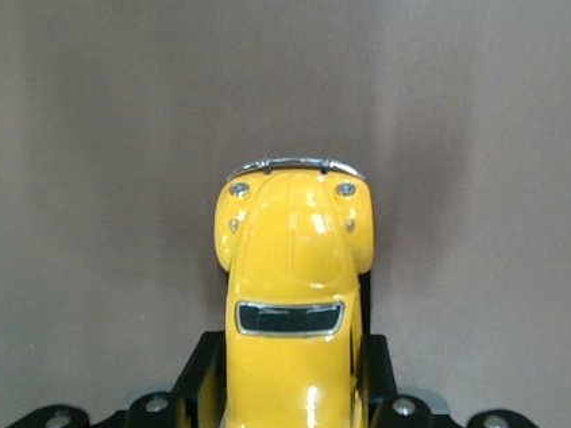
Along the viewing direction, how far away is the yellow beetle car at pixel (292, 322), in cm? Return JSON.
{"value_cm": 13.9}
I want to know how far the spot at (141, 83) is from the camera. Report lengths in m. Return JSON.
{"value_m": 0.167}
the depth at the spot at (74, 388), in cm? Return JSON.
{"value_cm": 19.1}
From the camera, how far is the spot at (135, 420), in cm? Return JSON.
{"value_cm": 11.9}
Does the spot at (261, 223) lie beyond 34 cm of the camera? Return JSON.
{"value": false}
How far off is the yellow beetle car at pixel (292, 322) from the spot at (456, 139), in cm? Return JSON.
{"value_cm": 7.6}
